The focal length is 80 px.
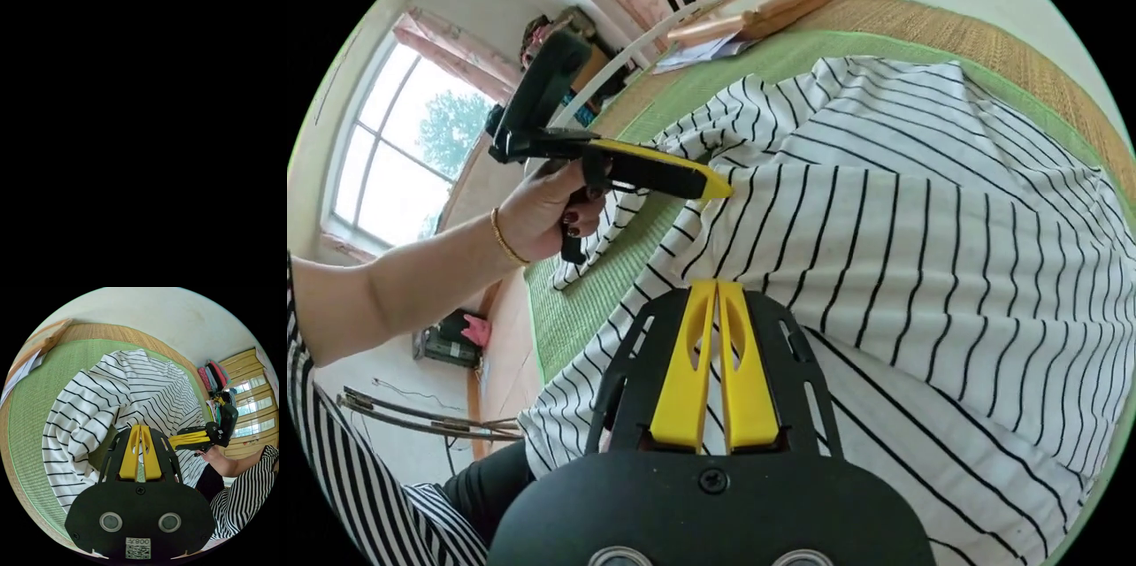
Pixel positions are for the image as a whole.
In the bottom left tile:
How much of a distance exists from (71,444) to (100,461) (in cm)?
7.9

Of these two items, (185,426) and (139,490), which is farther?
(185,426)

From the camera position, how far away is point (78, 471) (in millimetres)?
103

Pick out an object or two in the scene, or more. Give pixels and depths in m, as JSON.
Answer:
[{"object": "striped long sleeve", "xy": [139, 382], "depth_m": 0.262}]

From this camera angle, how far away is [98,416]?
0.533 ft

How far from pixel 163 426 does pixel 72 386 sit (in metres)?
0.30

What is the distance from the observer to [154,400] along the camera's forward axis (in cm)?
27.7

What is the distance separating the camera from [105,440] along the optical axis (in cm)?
19.0

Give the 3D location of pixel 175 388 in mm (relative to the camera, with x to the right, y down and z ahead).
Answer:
(187, -216, 379)

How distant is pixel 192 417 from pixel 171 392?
0.21m

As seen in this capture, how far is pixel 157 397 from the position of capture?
289 mm

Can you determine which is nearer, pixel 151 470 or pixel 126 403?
pixel 151 470

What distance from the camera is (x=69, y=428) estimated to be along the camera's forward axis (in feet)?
0.45

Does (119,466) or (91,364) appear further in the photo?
(91,364)

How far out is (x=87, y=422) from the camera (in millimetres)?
154

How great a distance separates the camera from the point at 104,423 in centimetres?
15.7

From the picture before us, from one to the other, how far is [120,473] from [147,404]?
233 mm

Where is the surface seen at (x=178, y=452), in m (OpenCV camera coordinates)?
(0.158, 0.095, 0.309)
